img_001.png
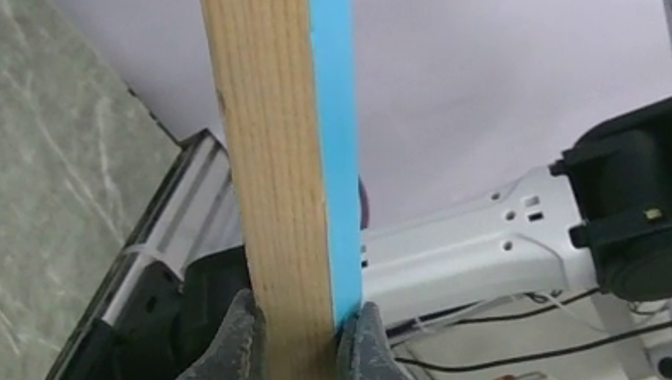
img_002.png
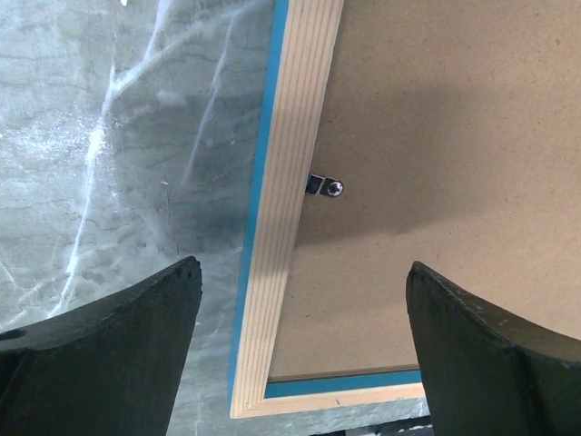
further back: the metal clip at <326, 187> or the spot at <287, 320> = The spot at <287, 320>.
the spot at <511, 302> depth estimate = 21.2 centimeters.
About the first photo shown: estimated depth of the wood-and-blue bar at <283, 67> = 10.1 centimeters.
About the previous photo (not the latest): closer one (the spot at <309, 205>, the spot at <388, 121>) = The spot at <309, 205>.
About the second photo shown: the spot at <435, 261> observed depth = 18.7 centimeters.
